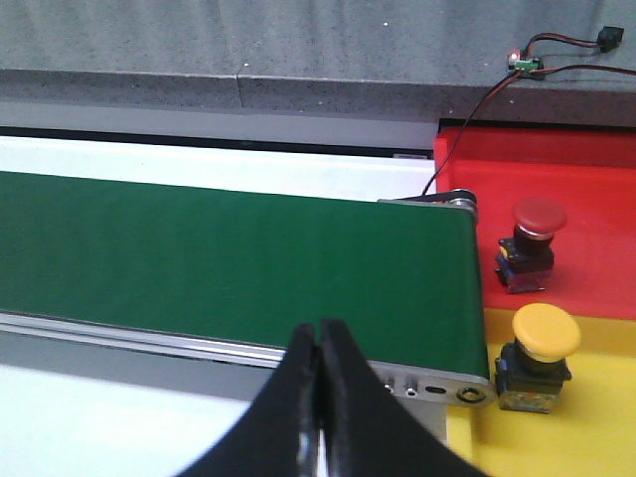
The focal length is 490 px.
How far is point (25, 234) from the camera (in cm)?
39.1
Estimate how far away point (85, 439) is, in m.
0.335
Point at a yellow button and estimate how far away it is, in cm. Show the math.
Position in the image: (547, 330)
Edge pixels: (529, 304), (564, 357)
Apparent size = √((564 − 529)² + (357 − 304)²) = 64 px
Actual size ≈ 3.6 cm
Depth = focal length × actual size ÷ apparent size = 490 × 3.6 ÷ 64 = 27.6 cm
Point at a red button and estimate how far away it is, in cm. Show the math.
Position in the image: (538, 214)
Edge pixels: (514, 215), (565, 215)
Apparent size = 565 − 514 = 51 px
Actual size ≈ 3.6 cm
Depth = focal length × actual size ÷ apparent size = 490 × 3.6 ÷ 51 = 34.6 cm
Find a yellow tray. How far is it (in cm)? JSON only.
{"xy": [586, 437], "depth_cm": 31.8}
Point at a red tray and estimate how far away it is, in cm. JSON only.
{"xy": [583, 169], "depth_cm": 53.0}
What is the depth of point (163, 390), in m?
0.359
